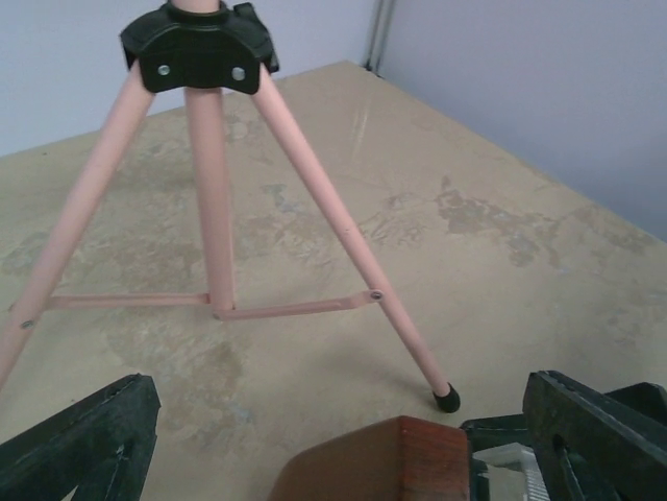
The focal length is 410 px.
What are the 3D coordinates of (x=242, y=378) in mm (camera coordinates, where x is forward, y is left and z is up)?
(345, 79, -107)

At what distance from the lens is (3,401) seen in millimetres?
304

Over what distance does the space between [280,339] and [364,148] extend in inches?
13.52

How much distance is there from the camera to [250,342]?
36.8 centimetres

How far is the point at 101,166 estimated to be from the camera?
18.6cm

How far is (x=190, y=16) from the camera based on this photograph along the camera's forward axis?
167 millimetres

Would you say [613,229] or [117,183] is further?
[613,229]

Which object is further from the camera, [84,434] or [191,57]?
[191,57]

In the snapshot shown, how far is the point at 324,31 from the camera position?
725mm

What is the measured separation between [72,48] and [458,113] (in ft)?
2.022

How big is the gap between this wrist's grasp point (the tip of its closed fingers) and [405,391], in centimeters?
28.5

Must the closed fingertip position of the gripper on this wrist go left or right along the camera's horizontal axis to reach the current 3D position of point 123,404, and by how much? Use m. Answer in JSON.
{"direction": "left", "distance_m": 0.044}

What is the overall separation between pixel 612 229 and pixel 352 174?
0.374m

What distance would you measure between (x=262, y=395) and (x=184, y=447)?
0.068 metres

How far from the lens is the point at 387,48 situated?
2.677ft

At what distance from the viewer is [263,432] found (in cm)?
31.8

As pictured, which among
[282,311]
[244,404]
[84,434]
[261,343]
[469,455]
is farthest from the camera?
[261,343]

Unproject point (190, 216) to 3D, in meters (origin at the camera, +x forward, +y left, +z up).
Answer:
(0.461, 0.164, 0.040)

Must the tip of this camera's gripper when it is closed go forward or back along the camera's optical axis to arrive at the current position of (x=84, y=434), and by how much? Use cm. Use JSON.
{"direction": "back", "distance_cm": 2.6}

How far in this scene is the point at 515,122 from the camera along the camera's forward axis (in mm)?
699

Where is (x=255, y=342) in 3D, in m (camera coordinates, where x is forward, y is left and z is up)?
(0.369, 0.072, -0.082)

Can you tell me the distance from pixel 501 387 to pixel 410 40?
661 mm

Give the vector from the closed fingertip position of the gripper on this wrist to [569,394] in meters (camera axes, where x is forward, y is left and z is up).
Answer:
(-0.018, -0.044, 0.006)

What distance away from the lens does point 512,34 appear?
2.104 feet

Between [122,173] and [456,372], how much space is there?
0.439 metres

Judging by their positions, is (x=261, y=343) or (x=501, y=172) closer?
(x=261, y=343)

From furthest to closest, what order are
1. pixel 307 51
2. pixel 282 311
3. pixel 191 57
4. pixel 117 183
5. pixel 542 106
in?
pixel 307 51 → pixel 542 106 → pixel 117 183 → pixel 282 311 → pixel 191 57
